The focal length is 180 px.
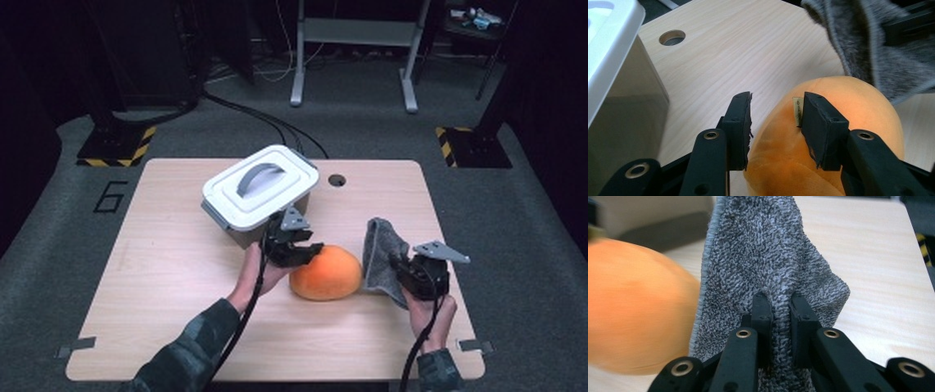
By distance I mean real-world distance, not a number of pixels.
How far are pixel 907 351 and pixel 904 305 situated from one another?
0.201 feet

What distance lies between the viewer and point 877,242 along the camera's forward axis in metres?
0.293

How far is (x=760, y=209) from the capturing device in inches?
4.20

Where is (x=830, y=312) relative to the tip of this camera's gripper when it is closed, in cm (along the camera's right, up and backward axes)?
(4.2, -0.7, -2.0)

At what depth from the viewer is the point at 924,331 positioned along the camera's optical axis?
194 mm

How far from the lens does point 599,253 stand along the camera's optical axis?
129mm

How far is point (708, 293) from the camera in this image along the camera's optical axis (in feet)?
0.338

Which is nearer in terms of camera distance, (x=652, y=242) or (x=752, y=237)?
(x=752, y=237)

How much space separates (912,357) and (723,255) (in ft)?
0.684

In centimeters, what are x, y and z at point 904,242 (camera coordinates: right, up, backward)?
(23.5, 8.3, -28.8)

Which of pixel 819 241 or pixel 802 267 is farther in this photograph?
pixel 819 241

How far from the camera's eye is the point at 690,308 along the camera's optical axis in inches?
5.18

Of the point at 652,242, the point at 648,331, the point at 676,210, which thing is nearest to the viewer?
the point at 648,331

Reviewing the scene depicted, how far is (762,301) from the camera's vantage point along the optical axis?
94mm

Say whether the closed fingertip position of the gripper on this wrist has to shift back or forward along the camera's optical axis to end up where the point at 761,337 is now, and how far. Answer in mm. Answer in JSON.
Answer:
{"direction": "back", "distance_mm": 35}

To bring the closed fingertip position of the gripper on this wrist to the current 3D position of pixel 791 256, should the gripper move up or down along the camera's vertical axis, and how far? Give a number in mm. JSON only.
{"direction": "up", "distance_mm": 27}

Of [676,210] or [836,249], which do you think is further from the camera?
[676,210]

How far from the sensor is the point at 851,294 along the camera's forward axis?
0.759ft

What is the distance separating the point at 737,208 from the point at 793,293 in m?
0.059

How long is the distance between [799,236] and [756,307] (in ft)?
0.174

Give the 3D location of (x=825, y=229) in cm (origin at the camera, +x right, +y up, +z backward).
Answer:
(11.9, 11.8, -32.7)

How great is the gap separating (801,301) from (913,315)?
196mm

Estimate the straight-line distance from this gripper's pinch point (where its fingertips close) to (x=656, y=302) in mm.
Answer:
85

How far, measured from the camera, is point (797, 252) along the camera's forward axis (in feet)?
0.348

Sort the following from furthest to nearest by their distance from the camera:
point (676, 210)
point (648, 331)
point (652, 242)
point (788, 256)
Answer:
point (676, 210) → point (652, 242) → point (648, 331) → point (788, 256)

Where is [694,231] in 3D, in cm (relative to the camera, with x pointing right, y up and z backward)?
(-12.9, 12.2, -34.6)

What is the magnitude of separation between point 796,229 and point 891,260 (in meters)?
0.238
